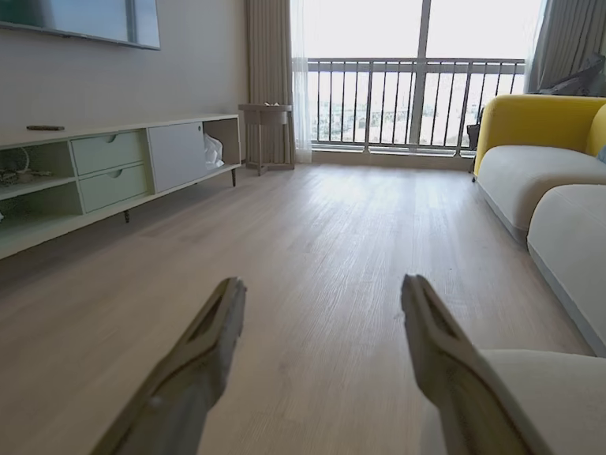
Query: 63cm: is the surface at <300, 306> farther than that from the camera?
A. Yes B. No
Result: A. Yes
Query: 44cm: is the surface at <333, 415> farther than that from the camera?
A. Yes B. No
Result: A. Yes
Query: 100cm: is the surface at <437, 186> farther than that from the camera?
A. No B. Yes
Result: B. Yes
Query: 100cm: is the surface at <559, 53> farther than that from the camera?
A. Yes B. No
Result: A. Yes
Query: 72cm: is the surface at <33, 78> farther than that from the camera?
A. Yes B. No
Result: A. Yes
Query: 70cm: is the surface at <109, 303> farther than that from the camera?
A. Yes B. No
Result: A. Yes
